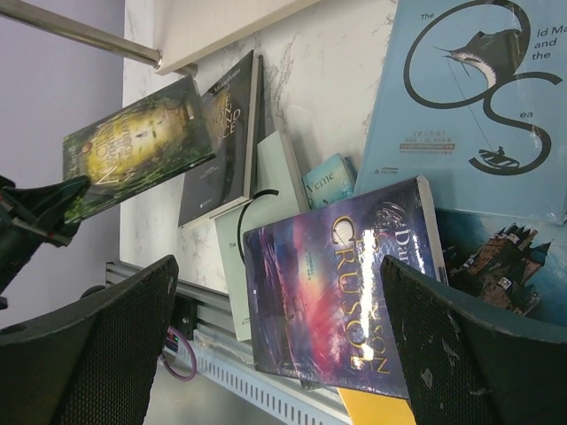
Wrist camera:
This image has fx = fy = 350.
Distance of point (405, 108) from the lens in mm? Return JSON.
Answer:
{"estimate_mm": 291}
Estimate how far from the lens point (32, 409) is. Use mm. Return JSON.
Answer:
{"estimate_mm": 64}
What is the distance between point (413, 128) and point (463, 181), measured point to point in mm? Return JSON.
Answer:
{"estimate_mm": 62}
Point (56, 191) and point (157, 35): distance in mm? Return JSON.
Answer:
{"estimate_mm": 288}
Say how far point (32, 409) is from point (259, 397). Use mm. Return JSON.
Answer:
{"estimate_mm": 459}
